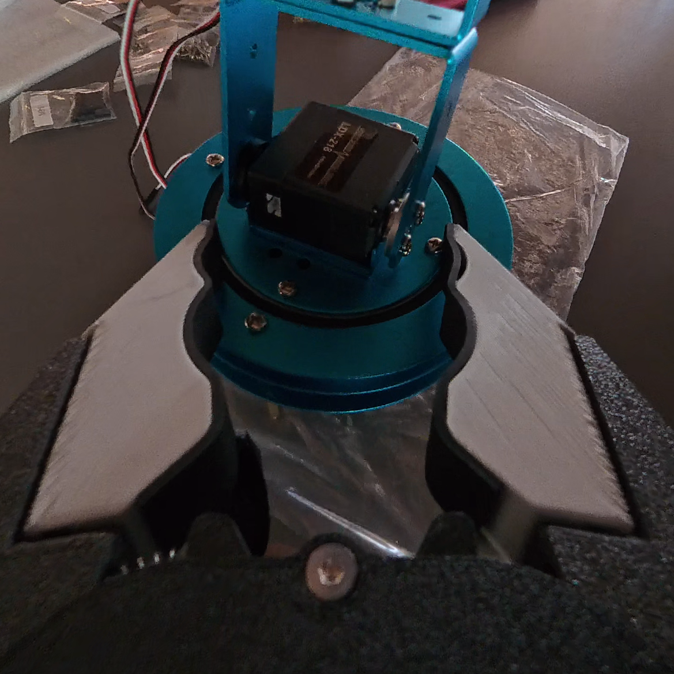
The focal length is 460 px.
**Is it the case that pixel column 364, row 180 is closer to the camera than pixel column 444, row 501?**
No.

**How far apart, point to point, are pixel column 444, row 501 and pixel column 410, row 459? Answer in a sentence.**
Between pixel column 444, row 501 and pixel column 410, row 459, the distance is 11.5 cm.

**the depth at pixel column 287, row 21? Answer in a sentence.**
From the look of it, pixel column 287, row 21 is 33.3 cm from the camera.

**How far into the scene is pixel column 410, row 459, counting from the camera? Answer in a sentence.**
The depth of pixel column 410, row 459 is 19.5 cm.

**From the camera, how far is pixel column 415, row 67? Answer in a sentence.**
The camera sees pixel column 415, row 67 at a depth of 31.2 cm.

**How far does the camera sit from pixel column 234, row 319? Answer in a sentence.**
From the lens, pixel column 234, row 319 is about 12.8 cm away.

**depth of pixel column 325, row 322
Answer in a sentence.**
Pixel column 325, row 322 lies at roughly 12.9 cm from the camera.

